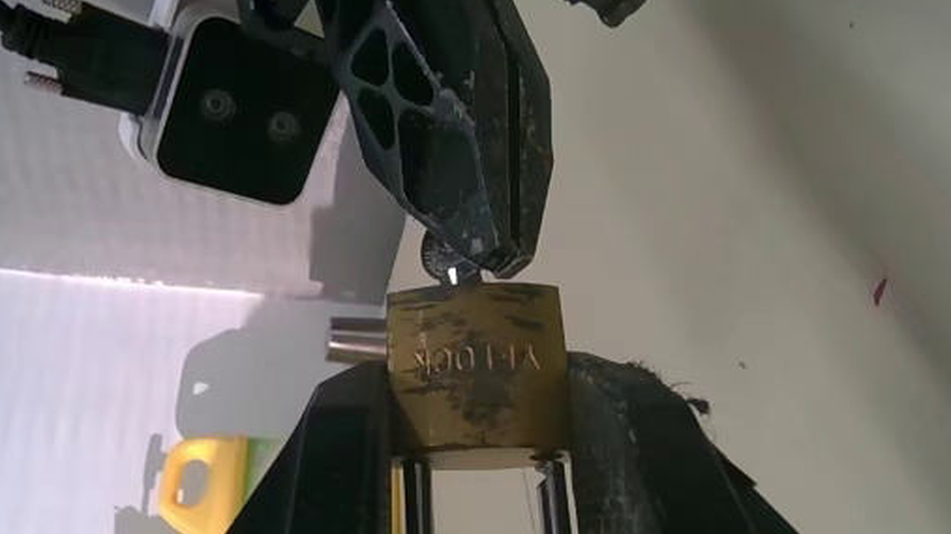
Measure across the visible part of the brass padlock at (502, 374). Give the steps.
Real size ≈ 2.2 cm
Edges: (391, 380), (565, 371)
Apparent size = √((565 - 391)² + (380 - 371)²) = 174 px
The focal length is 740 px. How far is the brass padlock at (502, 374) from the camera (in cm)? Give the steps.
Distance from the camera = focal length × real size / apparent size = 740 × 2.2 / 174 = 9.4 cm
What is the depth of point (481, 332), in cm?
9.4
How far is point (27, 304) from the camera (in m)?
0.775
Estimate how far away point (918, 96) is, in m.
0.149
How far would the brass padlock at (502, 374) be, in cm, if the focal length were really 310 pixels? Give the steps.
Distance from the camera = focal length × real size / apparent size = 310 × 2.2 / 174 = 3.9 cm
